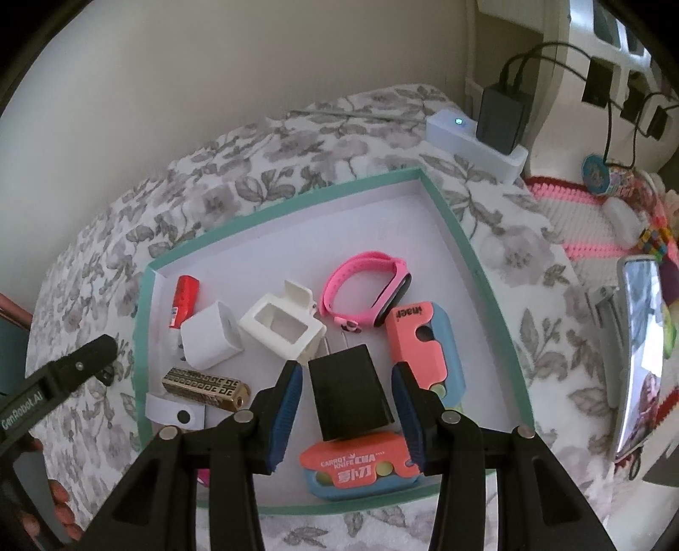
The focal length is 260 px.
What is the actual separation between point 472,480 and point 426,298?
5.73 inches

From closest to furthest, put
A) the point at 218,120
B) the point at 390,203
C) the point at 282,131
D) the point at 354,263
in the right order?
the point at 354,263
the point at 390,203
the point at 282,131
the point at 218,120

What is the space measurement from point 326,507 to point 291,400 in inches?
3.55

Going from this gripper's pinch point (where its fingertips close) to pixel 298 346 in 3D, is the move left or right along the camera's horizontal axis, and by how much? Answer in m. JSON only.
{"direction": "left", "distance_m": 0.029}

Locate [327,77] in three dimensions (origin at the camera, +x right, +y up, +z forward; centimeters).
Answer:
(-2.9, 37.4, 32.2)

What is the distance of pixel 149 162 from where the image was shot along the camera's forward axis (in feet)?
1.202

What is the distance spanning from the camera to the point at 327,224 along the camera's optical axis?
0.729ft

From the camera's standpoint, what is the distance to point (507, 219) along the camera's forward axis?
0.197 meters

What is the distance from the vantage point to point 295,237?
22.3 centimetres

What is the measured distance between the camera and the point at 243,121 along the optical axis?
0.364m

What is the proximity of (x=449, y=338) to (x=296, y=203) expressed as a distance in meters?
0.161

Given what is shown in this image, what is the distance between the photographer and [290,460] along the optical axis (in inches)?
6.08

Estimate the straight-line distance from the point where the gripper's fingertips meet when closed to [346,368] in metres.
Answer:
0.018

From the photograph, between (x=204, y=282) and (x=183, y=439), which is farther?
(x=204, y=282)

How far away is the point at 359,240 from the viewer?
21.1 centimetres

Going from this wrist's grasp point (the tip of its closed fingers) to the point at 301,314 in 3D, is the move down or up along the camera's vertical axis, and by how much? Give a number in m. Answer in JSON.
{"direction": "up", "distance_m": 0.026}

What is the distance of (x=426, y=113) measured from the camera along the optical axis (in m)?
0.279

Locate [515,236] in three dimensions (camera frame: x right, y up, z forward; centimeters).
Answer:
(15.0, 5.5, 18.9)

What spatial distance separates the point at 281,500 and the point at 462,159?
0.356m

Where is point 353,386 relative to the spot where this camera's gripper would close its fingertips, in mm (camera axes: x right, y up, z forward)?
(4, -13, 12)

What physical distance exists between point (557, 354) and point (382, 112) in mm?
350

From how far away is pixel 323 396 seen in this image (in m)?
0.142

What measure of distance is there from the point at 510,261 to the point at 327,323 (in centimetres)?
15.6

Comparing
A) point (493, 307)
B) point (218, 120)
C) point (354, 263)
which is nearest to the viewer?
point (493, 307)

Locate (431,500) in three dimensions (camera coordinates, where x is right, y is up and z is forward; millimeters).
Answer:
(58, -135, 129)

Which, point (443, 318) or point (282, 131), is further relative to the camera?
point (282, 131)

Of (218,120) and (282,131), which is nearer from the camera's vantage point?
(282,131)
